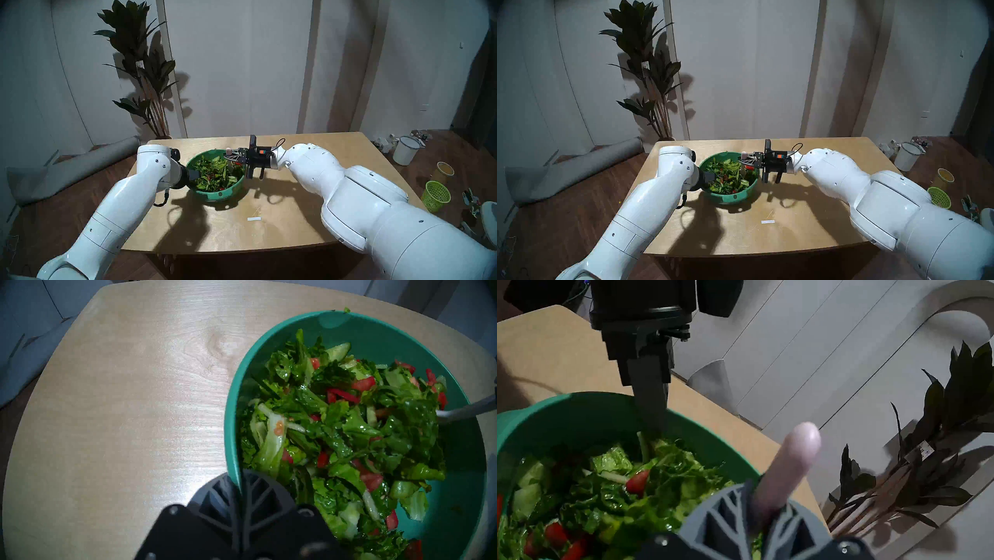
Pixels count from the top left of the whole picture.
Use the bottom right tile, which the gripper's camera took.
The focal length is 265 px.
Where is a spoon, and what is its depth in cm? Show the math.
Position in the image: (791, 466)
Edge pixels: (767, 468), (794, 490)
Size in the image = √((794 - 767)² + (490 - 468)²) = 35 px
True size ≈ 1.3 cm
Depth = focal length × true size / size in the image = 265 × 1.3 / 35 = 9.8 cm
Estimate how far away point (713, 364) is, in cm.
230.1
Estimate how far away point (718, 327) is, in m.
2.226
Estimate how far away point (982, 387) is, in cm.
98.0
